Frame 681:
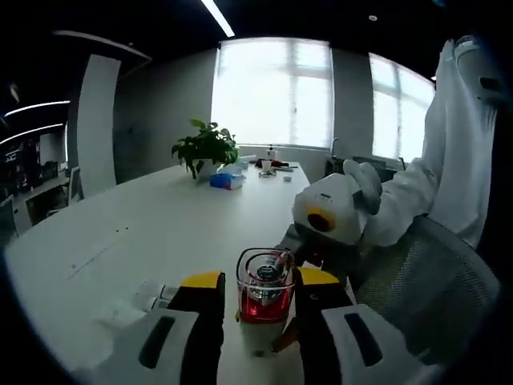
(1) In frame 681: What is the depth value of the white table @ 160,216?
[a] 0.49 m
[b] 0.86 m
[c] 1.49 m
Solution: a
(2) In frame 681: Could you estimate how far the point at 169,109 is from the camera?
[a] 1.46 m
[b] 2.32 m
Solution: b
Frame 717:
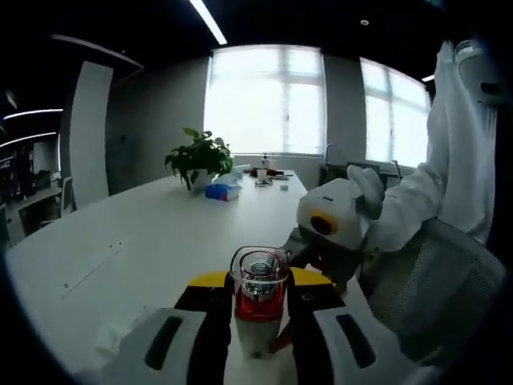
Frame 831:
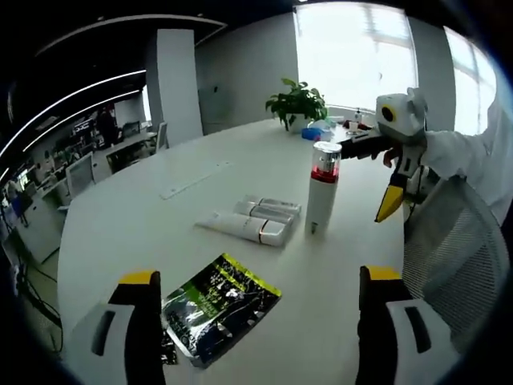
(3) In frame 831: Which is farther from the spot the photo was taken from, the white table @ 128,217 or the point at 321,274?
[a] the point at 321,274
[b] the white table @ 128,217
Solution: b
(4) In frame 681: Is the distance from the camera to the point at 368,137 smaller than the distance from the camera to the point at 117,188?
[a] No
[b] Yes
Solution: a
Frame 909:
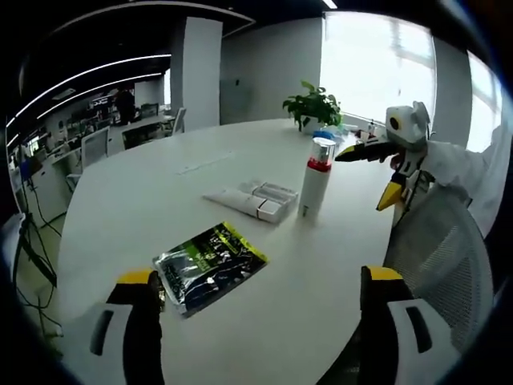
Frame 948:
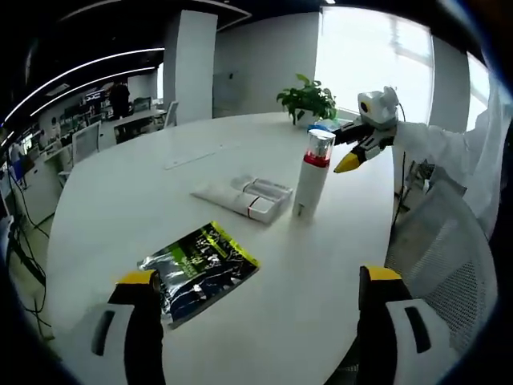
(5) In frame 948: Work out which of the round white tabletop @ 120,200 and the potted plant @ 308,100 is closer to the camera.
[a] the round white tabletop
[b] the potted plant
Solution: a
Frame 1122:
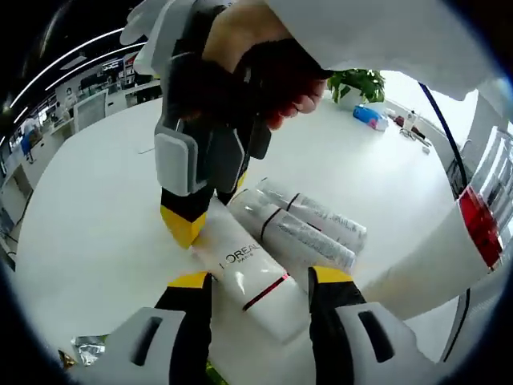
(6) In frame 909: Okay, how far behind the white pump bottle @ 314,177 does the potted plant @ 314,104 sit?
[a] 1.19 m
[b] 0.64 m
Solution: b
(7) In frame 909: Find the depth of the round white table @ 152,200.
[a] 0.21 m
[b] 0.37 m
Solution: b
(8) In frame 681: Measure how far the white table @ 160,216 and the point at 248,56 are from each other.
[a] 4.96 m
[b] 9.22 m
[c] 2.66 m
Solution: c
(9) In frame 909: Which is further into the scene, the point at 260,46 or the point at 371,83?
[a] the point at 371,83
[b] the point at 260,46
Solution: b
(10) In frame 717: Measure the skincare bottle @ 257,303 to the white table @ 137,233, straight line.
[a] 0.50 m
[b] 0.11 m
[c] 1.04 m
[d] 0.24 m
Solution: a
